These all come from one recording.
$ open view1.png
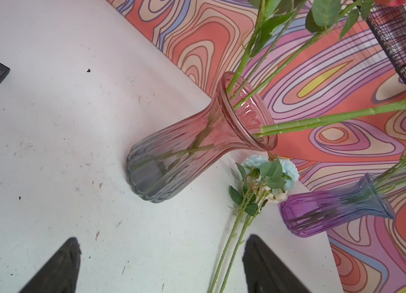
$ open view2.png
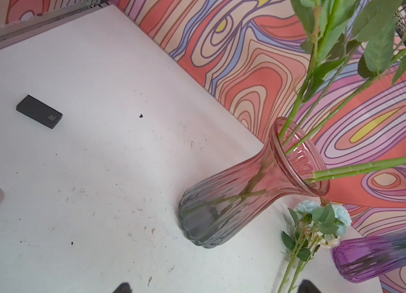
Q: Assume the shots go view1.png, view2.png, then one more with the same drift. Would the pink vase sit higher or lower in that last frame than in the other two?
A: Lower
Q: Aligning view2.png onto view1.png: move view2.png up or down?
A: Up
